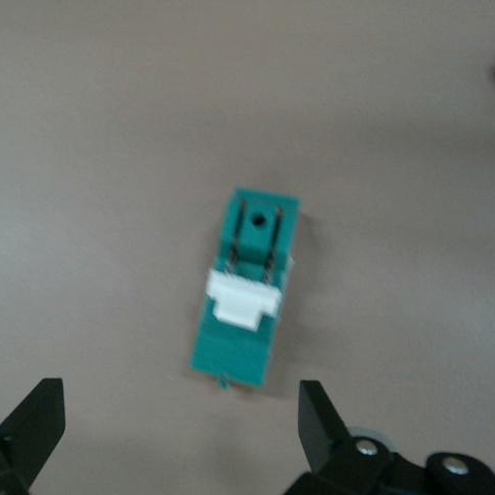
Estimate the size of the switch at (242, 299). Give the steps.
True span ≈ 12.3 cm
Opposite edges: (223, 386), (267, 193)
Apparent span = √((267 - 223)² + (386 - 193)²) = 198 px
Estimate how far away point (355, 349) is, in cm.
24.9
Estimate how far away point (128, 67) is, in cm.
33.3
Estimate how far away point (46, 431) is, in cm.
13.6
